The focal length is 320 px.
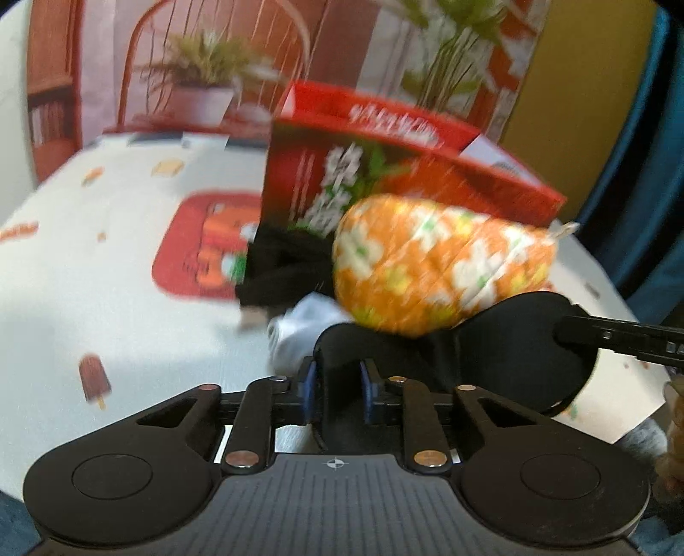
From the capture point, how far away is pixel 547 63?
50.3 centimetres

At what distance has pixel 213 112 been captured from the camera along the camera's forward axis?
57.9 cm

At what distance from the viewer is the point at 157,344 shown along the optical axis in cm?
19.4

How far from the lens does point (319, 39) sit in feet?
1.643

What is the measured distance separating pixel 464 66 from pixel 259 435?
0.783 metres

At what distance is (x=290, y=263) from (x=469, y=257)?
126 mm

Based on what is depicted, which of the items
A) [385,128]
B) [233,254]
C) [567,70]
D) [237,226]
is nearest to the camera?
[233,254]

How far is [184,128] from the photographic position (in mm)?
590

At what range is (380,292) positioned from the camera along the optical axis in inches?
7.49

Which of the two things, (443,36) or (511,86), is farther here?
(511,86)

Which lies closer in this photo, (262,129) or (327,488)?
(327,488)

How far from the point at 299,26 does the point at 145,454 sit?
697mm

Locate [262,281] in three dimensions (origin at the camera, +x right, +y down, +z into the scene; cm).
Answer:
(-4.8, -0.4, 20.8)

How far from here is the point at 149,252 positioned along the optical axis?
10.00 inches

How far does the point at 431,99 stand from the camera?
0.611 metres

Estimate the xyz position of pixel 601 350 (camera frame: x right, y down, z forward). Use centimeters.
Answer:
(33.8, 7.9, 29.7)

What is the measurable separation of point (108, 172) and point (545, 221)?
55.0cm

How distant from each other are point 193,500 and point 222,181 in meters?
0.387

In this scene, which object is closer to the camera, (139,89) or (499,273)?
(499,273)

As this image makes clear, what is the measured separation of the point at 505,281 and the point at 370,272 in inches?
4.63

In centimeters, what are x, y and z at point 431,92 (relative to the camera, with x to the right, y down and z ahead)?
(21.6, -44.1, 59.9)

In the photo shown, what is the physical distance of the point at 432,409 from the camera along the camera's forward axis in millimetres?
81

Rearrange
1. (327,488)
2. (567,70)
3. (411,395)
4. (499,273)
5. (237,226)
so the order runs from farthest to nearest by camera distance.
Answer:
(567,70) → (237,226) → (499,273) → (411,395) → (327,488)
